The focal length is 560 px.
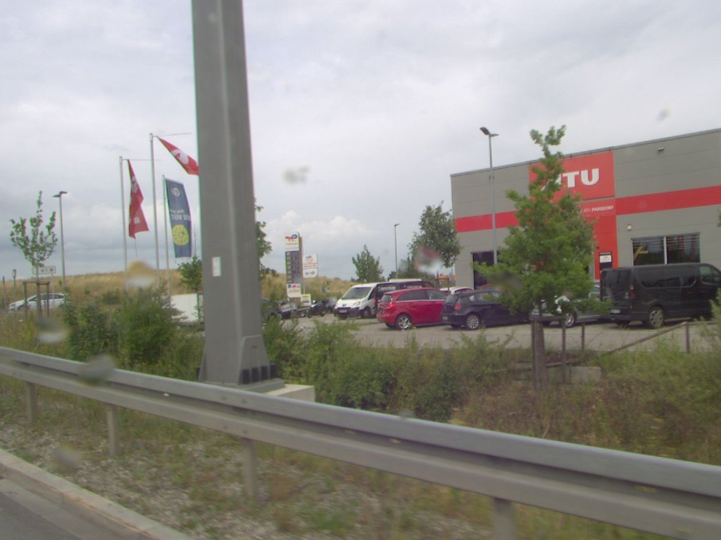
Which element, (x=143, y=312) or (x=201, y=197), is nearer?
(x=201, y=197)

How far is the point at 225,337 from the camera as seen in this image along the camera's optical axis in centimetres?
651

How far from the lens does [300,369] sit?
1599 cm

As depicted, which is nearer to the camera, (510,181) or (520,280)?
(520,280)

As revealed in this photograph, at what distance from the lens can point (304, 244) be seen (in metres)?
48.2

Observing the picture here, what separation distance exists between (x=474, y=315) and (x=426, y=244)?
599 cm

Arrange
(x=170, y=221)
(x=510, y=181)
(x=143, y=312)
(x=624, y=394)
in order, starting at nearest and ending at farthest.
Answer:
1. (x=624, y=394)
2. (x=143, y=312)
3. (x=170, y=221)
4. (x=510, y=181)

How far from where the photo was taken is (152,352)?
19958 mm

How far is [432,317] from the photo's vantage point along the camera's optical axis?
22872 mm

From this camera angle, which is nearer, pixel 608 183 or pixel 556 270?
pixel 556 270

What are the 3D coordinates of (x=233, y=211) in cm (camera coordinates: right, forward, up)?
(-139, 650, 62)

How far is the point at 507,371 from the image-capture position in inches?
516

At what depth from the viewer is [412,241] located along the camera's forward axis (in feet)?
88.5

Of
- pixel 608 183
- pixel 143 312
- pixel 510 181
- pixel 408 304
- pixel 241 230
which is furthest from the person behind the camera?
pixel 510 181

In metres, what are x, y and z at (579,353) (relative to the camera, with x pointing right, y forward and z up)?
(5.28, 12.97, -1.94)

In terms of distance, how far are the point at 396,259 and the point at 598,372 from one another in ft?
146

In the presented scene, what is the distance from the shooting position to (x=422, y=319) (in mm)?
22798

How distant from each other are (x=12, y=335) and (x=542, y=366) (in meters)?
16.3

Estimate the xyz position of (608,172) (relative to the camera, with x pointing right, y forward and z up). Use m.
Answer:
(15.28, 33.29, 5.81)

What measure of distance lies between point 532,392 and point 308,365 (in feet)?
21.2

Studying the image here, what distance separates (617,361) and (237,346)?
9089mm

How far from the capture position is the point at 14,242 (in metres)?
22.9

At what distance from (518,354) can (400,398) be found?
315cm
